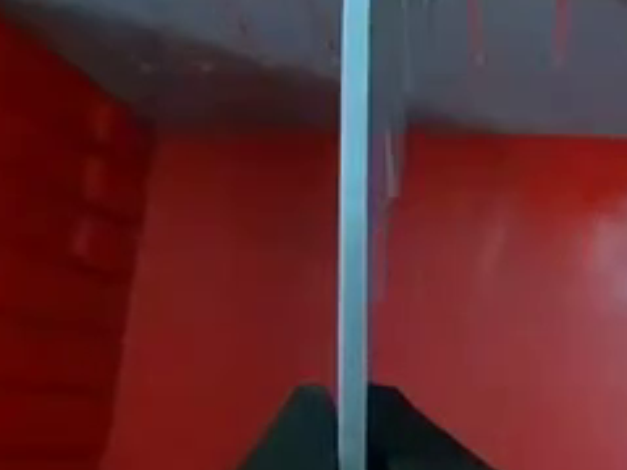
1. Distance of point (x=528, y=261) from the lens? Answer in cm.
43.7
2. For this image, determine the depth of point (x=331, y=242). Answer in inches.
18.9
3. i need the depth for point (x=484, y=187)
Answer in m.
0.451
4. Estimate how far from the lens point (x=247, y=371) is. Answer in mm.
461
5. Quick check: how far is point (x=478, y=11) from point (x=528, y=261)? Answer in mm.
148
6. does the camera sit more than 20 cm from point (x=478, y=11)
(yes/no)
Yes.
